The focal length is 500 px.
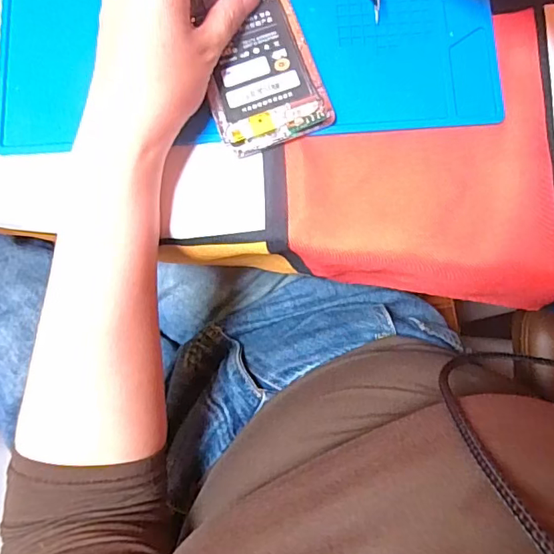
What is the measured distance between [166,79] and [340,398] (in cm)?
21.4

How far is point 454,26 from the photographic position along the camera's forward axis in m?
0.301

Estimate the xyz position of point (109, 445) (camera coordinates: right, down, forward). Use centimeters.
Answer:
(-9.0, 9.1, 28.7)

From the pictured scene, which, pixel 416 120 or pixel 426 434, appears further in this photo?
pixel 416 120

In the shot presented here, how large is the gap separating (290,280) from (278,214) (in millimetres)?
157

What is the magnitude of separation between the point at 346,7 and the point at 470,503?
0.291m

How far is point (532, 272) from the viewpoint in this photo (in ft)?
0.940

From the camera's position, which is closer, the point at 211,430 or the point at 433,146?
the point at 433,146

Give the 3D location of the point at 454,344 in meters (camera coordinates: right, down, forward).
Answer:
(0.160, 0.060, 0.441)

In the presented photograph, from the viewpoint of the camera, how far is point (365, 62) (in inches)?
12.05

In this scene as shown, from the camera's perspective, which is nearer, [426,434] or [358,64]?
[426,434]

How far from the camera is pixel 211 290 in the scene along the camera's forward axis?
0.477 meters

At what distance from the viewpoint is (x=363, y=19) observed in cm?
30.9

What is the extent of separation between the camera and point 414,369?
0.326m

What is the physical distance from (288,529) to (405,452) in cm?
5.7

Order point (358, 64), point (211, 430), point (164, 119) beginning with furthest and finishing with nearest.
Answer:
point (211, 430) > point (358, 64) > point (164, 119)

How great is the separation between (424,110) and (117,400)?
249mm

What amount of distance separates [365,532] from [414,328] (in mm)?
241

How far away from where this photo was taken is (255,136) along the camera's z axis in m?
0.300

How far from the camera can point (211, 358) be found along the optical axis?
0.428m

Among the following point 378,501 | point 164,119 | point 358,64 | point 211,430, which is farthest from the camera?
point 211,430

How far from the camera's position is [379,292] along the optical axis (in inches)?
18.01

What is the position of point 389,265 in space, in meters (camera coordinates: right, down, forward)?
(0.069, -0.007, 0.299)
